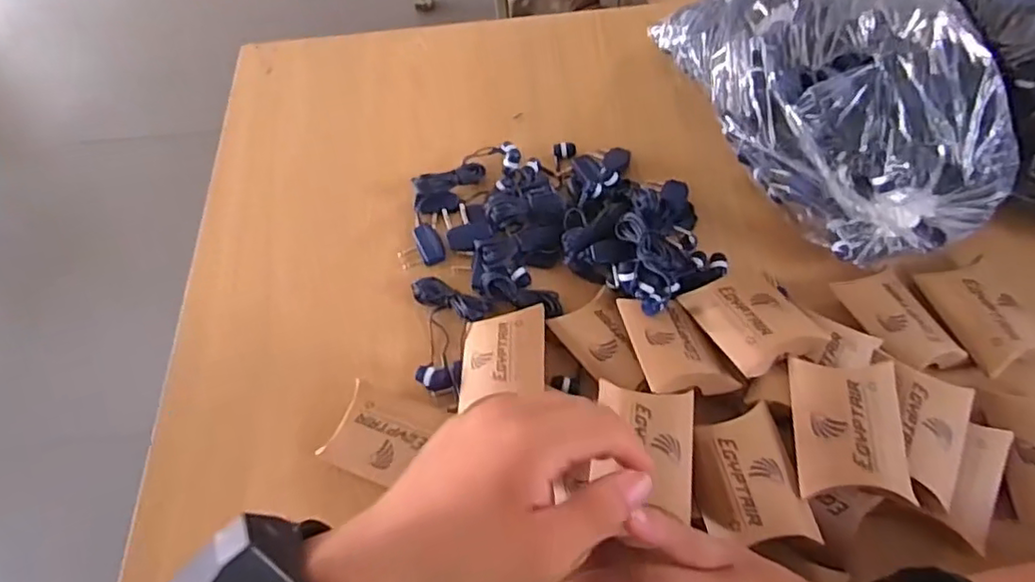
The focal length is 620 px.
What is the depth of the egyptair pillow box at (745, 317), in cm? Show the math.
Edge pixels: (678, 297), (829, 339)
Actual size ≈ 9.8 cm
Size in pixels = √((829 - 678)² + (339 - 297)²) = 157 px
Depth = focal length · actual size / size in pixels = 620 · 9.8 / 157 = 38.7 cm
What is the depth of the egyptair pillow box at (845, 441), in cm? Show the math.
Edge pixels: (808, 361), (808, 499)
Actual size ≈ 7.6 cm
Size in pixels = 499 - 361 = 138 px
Depth = focal length · actual size / size in pixels = 620 · 7.6 / 138 = 34.1 cm
